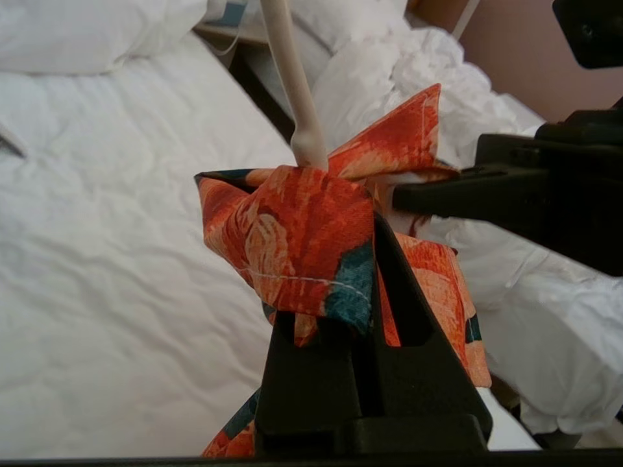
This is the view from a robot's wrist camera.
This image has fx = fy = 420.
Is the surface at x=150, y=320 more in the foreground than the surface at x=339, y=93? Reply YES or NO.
YES
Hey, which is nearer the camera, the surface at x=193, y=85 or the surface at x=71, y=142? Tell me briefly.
The surface at x=71, y=142, it seems.
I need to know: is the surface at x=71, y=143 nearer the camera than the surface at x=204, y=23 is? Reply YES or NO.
YES
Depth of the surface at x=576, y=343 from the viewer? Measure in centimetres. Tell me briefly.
Estimated at 96.2 centimetres.
